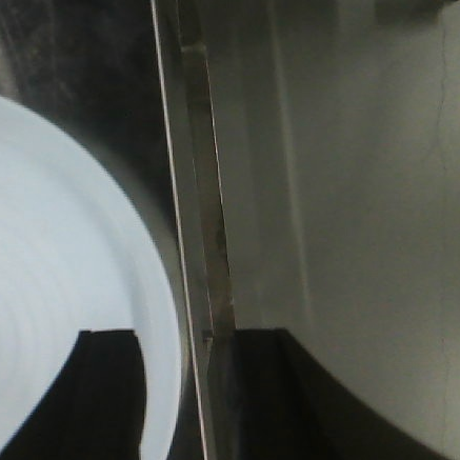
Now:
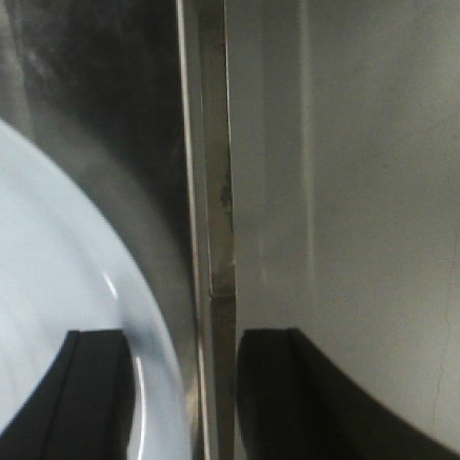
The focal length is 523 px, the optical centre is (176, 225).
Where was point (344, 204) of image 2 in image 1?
[333, 245]
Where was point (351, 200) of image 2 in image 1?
[339, 241]
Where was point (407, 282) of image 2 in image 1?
[401, 316]
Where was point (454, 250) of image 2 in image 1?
[441, 282]
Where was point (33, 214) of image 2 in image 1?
[70, 192]
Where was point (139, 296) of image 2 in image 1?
[144, 241]
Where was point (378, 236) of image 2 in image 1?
[368, 273]
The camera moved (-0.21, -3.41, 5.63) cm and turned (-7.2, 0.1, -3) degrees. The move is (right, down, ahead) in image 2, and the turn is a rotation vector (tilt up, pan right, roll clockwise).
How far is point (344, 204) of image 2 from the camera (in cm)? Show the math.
In image 1: (333, 245)
Lens distortion: small
Without the rotation = (333, 245) rotated by (7.2, -0.1, 3) degrees = (333, 187)
Shift in y = 187 - 204 = -17 px
Pixels from centre = 187 - 225 = -38 px
Depth = (focal length * move down - pixels from centre * move ahead) / shift = (523 * (-3.41) - (-38) * 5.63) / (-17) = (-1783.43 - (-213.94)) / (-17) = -1569.49 / (-17) = 92.3 cm
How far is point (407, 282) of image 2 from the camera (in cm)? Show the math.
In image 1: (401, 316)
Lens distortion: small
Without the rotation = (401, 316) rotated by (7.2, -0.1, 3) degrees = (393, 261)
Shift in y = 261 - 282 = -21 px
Pixels from centre = 261 - 225 = 36 px
Depth = (focal length * move down - pixels from centre * move ahead) / shift = (523 * (-3.41) - 36 * 5.63) / (-21) = (-1783.43 - 202.68) / (-21) = -1986.11 / (-21) = 94.6 cm
